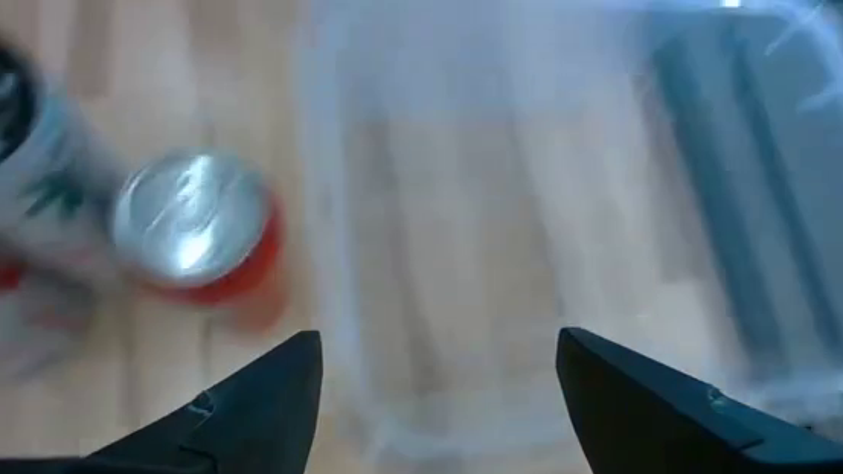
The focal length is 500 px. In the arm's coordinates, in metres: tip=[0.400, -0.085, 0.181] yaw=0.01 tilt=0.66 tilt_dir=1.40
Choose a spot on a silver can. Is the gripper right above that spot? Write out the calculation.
Silver can: at (6, 314)
Where the gripper would land: (375, 395)
Error right in the picture ≈ -0.163 m
Error up in the picture ≈ 0.027 m
Picture right, in the arm's axes = (cos(yaw), sin(yaw)) = (cos(0.01), sin(0.01)) = (1.000, 0.010)
Picture up, in the arm's axes = (-sin(yaw), cos(yaw)) = (-0.010, 1.000)
Move = error right · picture right + error up · picture up = -0.163 · (1.000, 0.010) + 0.027 · (-0.010, 1.000) = (-0.163, 0.025) m
Target = tip + move = (0.400, -0.085) + (-0.163, 0.025) = (0.237, -0.060) m
Length of the move = √((-0.163)² + 0.025²) = 0.165 m
Lined up (within 0.02 m)? 0.165 ≥ 0.02, so no
